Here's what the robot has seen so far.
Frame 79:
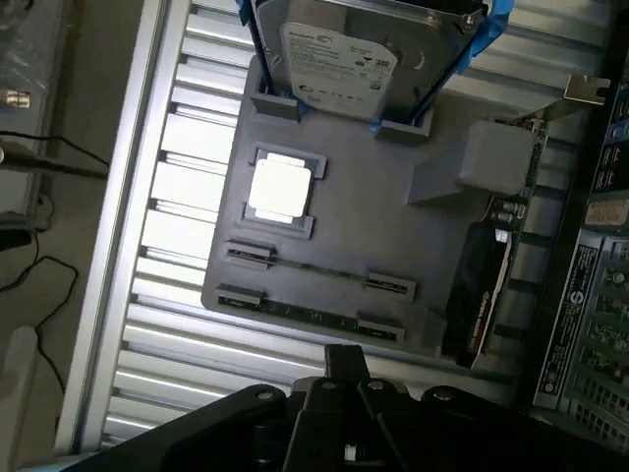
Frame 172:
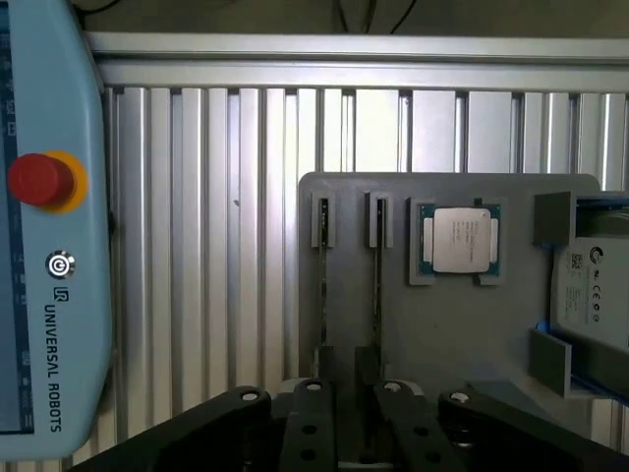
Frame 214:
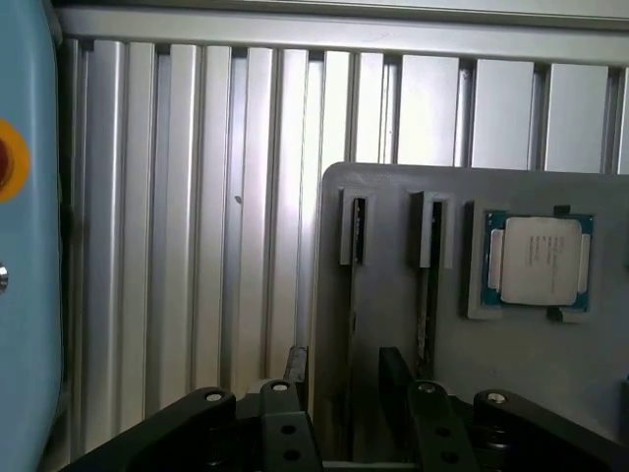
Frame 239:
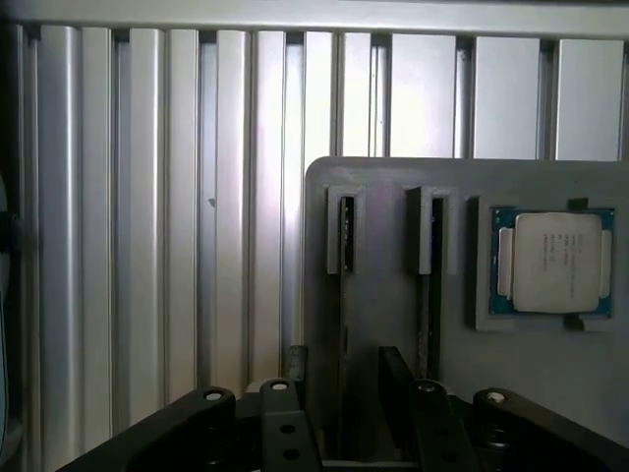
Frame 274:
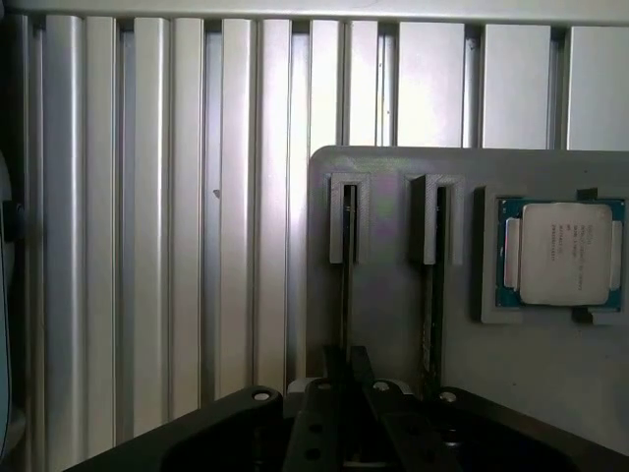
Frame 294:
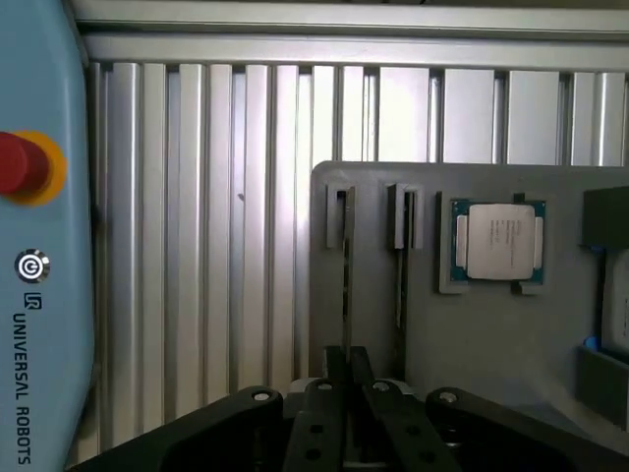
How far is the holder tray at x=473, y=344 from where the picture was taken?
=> approx. 23.0 centimetres
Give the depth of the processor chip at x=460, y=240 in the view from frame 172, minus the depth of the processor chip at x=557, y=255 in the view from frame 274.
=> 9.2 centimetres
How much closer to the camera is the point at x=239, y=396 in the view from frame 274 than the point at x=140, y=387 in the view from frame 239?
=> 8.1 centimetres
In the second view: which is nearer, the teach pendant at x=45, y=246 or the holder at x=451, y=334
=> the teach pendant
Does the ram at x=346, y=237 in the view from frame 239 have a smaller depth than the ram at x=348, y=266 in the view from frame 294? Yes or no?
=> yes
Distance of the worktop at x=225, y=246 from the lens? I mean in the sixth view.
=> approx. 23.6 centimetres
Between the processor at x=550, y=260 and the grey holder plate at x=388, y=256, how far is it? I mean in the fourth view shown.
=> approx. 6.7 centimetres
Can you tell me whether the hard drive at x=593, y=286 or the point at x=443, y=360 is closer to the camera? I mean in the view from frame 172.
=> the hard drive at x=593, y=286
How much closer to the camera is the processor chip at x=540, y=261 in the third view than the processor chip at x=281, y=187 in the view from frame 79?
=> 10.7 centimetres
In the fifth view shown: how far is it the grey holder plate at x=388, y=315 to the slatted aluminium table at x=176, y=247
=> approx. 10.2 centimetres
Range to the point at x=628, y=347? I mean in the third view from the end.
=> approx. 17.6 centimetres
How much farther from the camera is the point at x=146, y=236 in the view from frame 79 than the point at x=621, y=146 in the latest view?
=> 7.8 centimetres
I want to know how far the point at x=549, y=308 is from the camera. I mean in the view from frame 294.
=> approx. 23.0 centimetres
